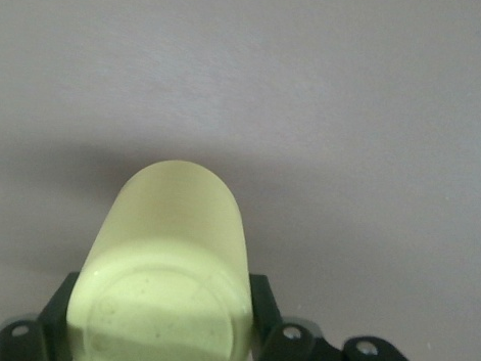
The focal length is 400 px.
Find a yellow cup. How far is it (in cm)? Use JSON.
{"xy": [160, 316], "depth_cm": 12.5}
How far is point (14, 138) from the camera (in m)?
0.239
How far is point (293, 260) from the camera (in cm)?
24.9
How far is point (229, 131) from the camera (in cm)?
24.3
